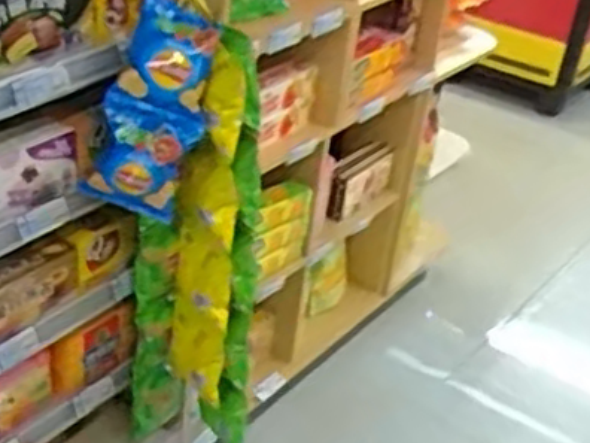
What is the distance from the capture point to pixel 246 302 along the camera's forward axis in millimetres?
1564

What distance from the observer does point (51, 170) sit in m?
1.329

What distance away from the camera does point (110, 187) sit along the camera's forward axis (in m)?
1.362

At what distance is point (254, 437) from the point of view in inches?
87.94

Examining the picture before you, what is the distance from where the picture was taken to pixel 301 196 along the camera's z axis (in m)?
1.941

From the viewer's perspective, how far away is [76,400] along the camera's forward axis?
63.05 inches

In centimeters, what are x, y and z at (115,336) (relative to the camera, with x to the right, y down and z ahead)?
(-32.4, 20.8, 166.3)

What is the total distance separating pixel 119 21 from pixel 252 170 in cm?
29.3

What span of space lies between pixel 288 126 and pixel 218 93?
0.533 m

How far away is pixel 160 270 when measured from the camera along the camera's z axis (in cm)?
154.1

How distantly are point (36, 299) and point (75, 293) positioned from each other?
8.6cm

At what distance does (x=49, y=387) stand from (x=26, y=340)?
0.185m

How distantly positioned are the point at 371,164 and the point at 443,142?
0.515 m

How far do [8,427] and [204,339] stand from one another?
0.357 m

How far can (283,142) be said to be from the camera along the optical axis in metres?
1.813

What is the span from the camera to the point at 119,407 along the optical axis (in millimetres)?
1876

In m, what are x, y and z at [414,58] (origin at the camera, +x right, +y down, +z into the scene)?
(0.271, -0.371, 2.220)

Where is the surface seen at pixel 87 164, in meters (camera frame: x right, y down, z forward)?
(-0.310, -0.084, 1.377)
